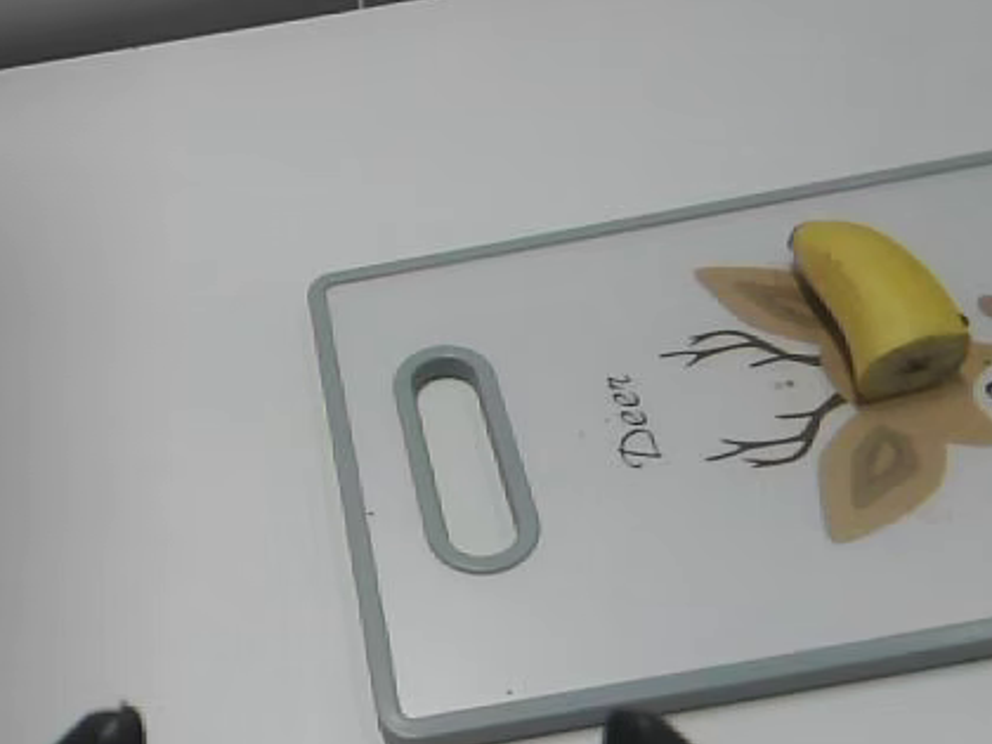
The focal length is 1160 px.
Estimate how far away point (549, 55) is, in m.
0.580
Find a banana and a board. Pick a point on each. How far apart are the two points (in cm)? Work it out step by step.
Banana: pixel (903, 329), depth ≈ 39.3 cm
Board: pixel (731, 534), depth ≈ 38.4 cm
Difference across the image ≈ 9.1 cm
Depth difference = 39.3 - 38.4 = 0.9 cm
Straight-line distance = sqrt(difference across the image^2 + depth difference^2) = sqrt(9.1^2 + 0.9^2) = 9.1 cm
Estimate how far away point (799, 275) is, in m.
0.456
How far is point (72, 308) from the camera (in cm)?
50.3
